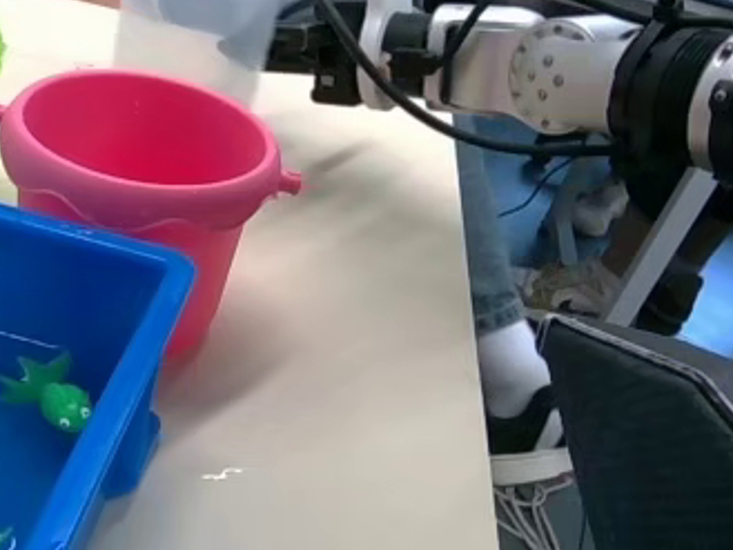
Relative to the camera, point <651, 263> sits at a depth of 1529mm.
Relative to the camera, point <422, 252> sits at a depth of 518mm.
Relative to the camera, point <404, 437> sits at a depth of 391mm.
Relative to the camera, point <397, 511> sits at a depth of 354mm.
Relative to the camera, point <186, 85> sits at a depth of 409mm.
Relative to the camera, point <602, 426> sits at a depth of 90mm.
